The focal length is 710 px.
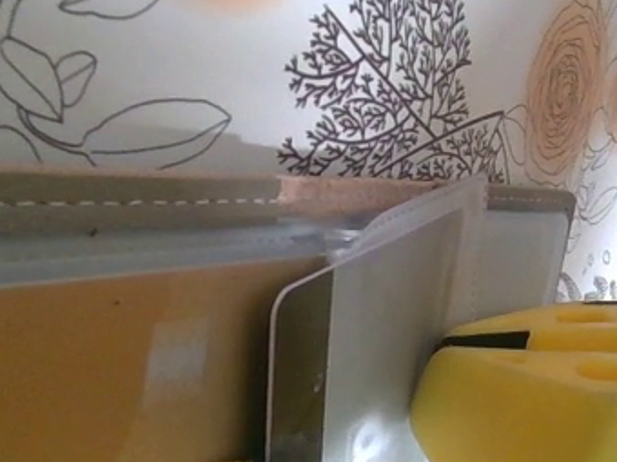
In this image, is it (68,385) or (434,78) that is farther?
(434,78)

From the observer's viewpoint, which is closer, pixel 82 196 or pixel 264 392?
pixel 82 196

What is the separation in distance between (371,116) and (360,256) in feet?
0.077

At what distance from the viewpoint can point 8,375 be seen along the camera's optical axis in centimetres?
6.5

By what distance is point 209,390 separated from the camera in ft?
0.284

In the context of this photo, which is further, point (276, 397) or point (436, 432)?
point (436, 432)

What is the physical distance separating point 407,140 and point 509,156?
38 mm

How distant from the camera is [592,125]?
17.7 cm

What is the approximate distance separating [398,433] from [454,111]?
5.8 cm

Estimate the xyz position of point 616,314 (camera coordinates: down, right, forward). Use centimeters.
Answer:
(1.6, 5.9, 13.6)

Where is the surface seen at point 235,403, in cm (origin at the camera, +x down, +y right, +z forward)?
(2.2, -1.0, 9.1)

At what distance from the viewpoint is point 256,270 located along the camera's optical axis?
8.9 centimetres

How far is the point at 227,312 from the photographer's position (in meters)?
0.086

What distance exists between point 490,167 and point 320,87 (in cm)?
5.6

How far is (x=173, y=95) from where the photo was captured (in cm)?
8.2

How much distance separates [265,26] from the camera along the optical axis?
9.0cm

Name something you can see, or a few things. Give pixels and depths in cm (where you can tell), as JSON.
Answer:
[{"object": "clear sleeve", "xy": [383, 308]}, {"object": "gold card", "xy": [75, 381], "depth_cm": 7.1}]

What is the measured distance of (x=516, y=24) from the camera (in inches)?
5.37
